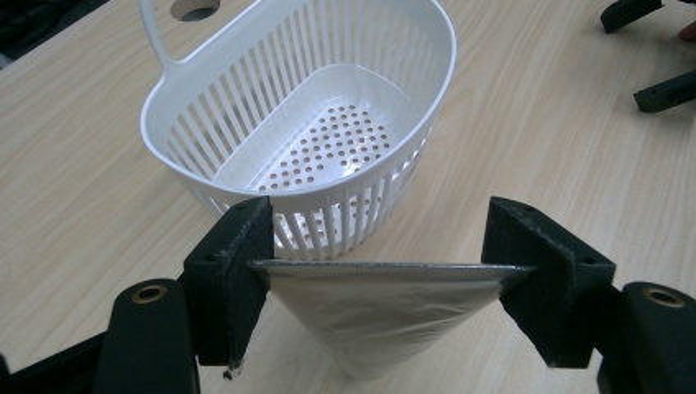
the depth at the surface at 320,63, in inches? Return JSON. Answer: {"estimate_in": 10.1}
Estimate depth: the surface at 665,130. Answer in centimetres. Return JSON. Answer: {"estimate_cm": 27.0}
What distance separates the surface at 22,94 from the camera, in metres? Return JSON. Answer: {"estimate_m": 0.302}
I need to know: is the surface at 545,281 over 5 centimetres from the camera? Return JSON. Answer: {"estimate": true}
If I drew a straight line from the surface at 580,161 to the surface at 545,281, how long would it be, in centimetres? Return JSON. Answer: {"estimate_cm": 23.0}
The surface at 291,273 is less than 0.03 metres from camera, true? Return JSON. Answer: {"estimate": false}
